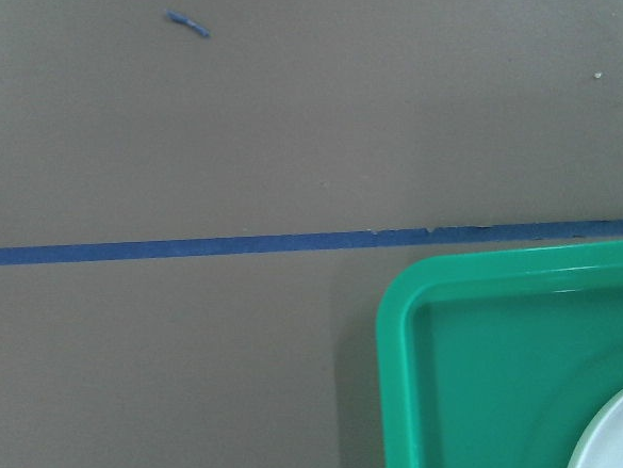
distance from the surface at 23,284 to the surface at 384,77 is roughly 25 cm
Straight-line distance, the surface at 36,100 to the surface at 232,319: 18 cm.
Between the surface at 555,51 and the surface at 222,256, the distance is 24 cm.
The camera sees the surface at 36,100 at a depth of 29 cm.
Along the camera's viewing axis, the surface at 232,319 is 28 cm out.
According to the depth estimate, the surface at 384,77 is 30 cm from the camera.
